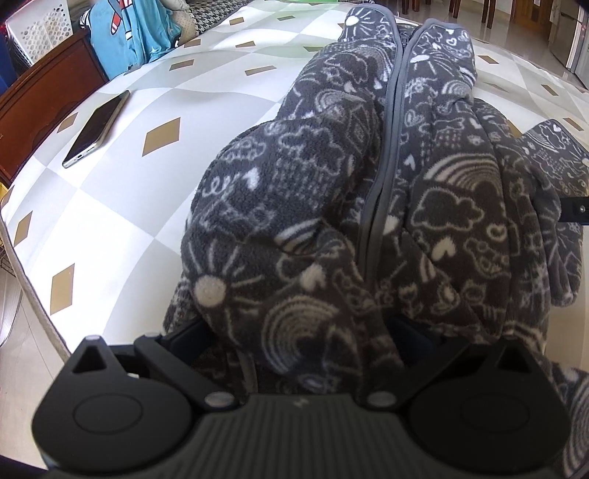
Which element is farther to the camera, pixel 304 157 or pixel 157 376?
pixel 304 157

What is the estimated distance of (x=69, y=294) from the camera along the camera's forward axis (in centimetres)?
18.3

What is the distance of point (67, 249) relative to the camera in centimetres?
20.3

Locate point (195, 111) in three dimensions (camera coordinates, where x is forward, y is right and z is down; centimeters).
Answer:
(26.1, -11.7, -15.9)

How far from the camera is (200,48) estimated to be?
486 mm

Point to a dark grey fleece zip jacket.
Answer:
(332, 206)

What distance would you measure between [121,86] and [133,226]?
40.0 cm

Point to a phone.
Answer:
(96, 129)

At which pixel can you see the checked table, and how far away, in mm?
(111, 221), 206 mm

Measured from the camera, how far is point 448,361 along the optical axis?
72 mm

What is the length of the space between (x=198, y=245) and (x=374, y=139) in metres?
0.139

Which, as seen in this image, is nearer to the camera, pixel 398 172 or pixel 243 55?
pixel 398 172

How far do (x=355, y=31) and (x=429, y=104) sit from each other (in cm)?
13.8

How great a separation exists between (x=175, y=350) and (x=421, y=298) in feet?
0.408

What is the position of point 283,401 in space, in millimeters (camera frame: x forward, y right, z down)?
(60, -4, 36)

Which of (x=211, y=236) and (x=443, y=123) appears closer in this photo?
(x=211, y=236)

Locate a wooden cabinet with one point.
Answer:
(44, 93)

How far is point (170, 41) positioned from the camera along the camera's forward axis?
0.479 meters

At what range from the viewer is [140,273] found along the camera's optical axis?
180 mm

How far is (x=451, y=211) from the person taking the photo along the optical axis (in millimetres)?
150

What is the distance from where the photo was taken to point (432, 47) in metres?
0.192
